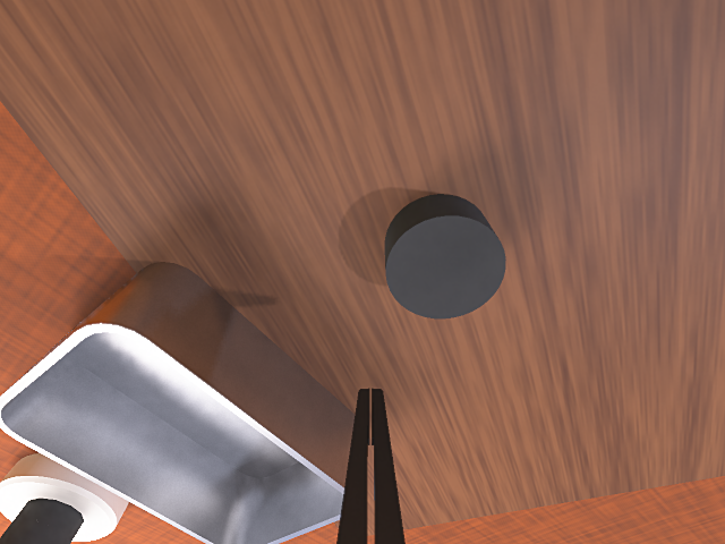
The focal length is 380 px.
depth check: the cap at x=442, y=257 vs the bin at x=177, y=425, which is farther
The bin.

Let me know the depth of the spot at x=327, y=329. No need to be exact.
22 centimeters.

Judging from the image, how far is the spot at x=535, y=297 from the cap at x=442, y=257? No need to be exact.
7 centimeters.

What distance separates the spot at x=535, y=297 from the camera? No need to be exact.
21 centimeters.

